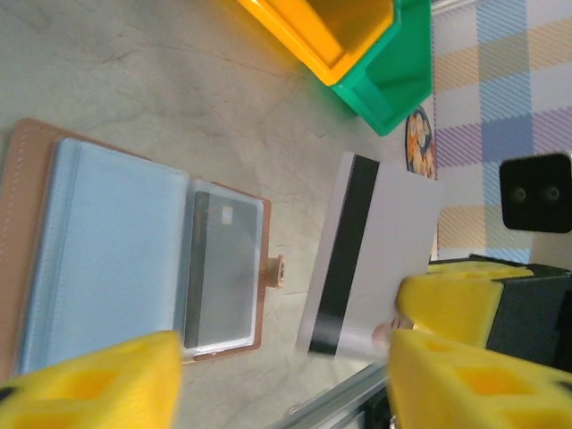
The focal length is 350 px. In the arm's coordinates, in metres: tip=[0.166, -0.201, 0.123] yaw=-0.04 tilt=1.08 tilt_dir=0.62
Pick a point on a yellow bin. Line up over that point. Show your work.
Yellow bin: at (328, 33)
Where the gripper would land: (96, 316)
Error right in the picture ≈ 0.135 m
Error up in the picture ≈ 0.184 m
Picture right, in the arm's axes = (cos(yaw), sin(yaw)) = (cos(-0.04), sin(-0.04)) = (0.999, -0.040)
Picture up, in the arm's axes = (-sin(yaw), cos(yaw)) = (0.040, 0.999)
Move = error right · picture right + error up · picture up = 0.135 · (0.999, -0.040) + 0.184 · (0.040, 0.999) = (0.142, 0.178) m
Goal = tip + move = (0.166, -0.201) + (0.142, 0.178) = (0.308, -0.023) m
Distance to move = √(0.142² + 0.178²) = 0.228 m
Already lined up (within 0.02 m)? 0.228 ≥ 0.02, so no
